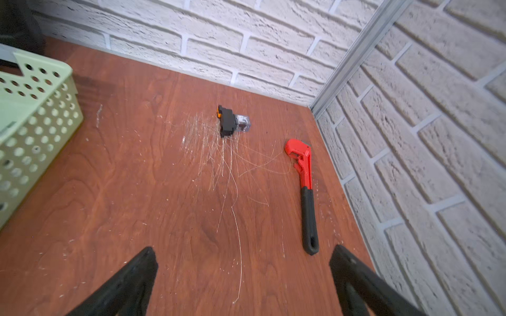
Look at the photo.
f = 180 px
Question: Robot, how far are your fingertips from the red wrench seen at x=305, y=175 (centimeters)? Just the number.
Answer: 29.5

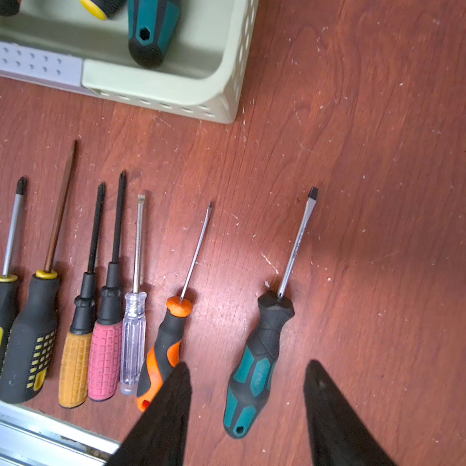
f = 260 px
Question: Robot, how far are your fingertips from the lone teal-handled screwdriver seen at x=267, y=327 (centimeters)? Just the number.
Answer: 8.8

